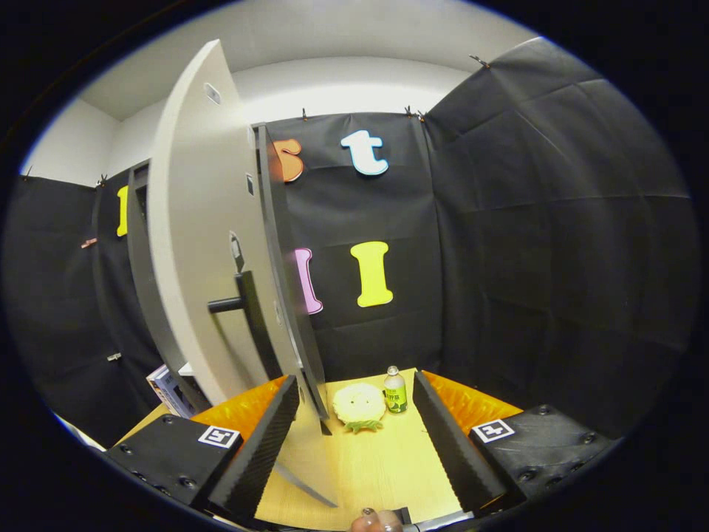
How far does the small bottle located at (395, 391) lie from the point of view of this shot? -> Estimated at 54.7 cm.
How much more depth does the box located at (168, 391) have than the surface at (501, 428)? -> The box located at (168, 391) sits 43.4 cm further back.
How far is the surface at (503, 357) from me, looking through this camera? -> It's about 67.7 cm away.
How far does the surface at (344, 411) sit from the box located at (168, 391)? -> About 57.0 cm.
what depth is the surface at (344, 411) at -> I'd estimate 54.1 cm.
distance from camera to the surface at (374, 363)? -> The depth is 100.4 cm.
